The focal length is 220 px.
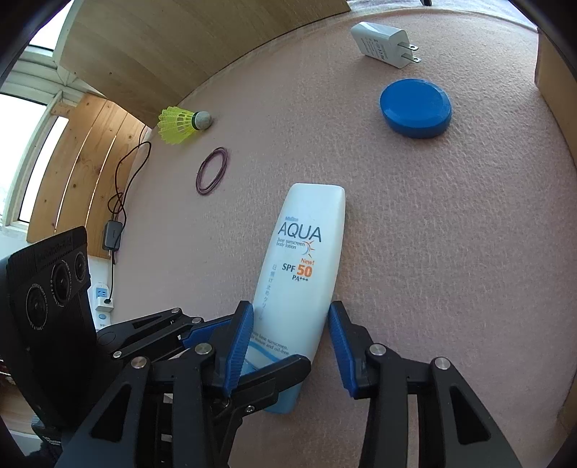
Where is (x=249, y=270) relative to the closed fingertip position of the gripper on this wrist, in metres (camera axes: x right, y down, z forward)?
(-0.031, -0.021, 0.036)

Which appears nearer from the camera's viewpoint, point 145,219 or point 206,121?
point 206,121

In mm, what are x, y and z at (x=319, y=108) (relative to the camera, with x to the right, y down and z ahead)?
(25, -117, 155)

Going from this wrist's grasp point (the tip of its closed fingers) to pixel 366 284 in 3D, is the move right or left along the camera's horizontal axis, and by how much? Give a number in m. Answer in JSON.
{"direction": "right", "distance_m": 0.042}

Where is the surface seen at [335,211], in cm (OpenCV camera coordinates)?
(2.5, -2.1, 11.8)

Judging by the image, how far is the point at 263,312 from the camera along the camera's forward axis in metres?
0.114

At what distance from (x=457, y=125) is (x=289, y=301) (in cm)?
15.1

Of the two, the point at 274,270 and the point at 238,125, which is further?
the point at 238,125

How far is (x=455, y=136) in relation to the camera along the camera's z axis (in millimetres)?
96

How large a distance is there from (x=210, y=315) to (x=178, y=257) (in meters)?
0.088

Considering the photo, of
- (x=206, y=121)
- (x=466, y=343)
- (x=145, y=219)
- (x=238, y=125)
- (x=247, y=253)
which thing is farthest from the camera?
(x=145, y=219)

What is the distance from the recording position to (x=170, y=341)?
0.120 meters

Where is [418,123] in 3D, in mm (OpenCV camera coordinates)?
(76, -74, 99)

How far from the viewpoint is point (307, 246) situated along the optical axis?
115 mm

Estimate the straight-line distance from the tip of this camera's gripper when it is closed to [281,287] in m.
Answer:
0.024

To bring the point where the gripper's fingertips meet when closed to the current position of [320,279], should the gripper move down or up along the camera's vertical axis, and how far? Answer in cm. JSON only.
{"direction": "up", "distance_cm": 2.1}

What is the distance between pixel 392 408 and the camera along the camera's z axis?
45 mm

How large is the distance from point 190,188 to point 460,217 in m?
0.265

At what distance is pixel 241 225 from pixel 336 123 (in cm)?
11.1

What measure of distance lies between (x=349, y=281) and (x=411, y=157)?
85 mm

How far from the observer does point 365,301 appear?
116mm

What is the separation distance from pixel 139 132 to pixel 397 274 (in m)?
0.732

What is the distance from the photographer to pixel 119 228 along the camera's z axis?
0.405 m

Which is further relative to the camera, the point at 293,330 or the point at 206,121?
the point at 206,121

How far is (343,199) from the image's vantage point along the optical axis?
0.405 feet

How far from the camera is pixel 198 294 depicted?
0.647ft

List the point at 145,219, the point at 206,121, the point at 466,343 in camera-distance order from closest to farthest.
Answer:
the point at 466,343 → the point at 206,121 → the point at 145,219
